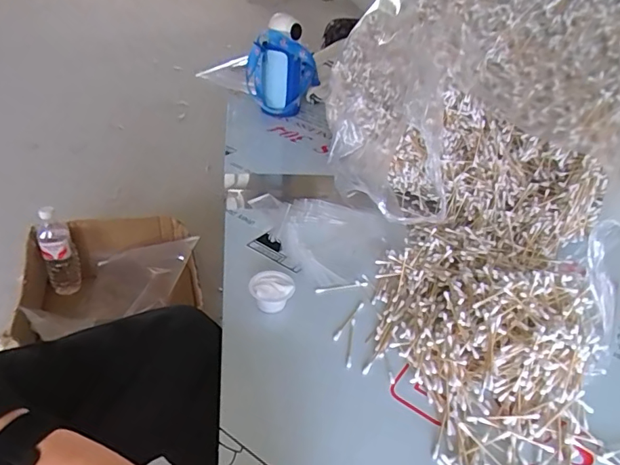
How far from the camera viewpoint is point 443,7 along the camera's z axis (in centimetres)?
72.9

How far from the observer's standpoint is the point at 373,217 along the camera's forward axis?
738mm

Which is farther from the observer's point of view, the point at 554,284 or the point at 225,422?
the point at 554,284

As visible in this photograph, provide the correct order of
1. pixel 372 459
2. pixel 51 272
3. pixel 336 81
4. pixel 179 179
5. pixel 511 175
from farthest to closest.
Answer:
pixel 179 179 → pixel 51 272 → pixel 336 81 → pixel 511 175 → pixel 372 459

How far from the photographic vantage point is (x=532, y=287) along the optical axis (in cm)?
52.5

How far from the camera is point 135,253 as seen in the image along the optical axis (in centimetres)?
120.1

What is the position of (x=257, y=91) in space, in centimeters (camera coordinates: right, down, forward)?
(-12.0, -32.2, 108.8)

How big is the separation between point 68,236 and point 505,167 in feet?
3.236

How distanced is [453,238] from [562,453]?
31.0 cm

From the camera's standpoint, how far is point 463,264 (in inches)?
23.93

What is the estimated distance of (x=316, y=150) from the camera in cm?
97.6

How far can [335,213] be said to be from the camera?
0.734 metres

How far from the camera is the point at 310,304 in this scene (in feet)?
1.951

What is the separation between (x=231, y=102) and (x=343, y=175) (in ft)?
1.660

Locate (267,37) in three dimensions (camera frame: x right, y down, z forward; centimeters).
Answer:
(-9.0, -41.4, 100.8)

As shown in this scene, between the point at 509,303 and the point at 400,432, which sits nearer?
the point at 400,432

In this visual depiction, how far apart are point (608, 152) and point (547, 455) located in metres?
0.396

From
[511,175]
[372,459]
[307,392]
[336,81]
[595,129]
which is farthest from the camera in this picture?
[336,81]

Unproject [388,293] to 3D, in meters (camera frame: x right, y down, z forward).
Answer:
(0.103, 0.080, 0.607)

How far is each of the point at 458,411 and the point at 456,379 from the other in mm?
31

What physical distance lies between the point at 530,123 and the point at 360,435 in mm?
500

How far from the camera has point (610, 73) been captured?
60.5cm
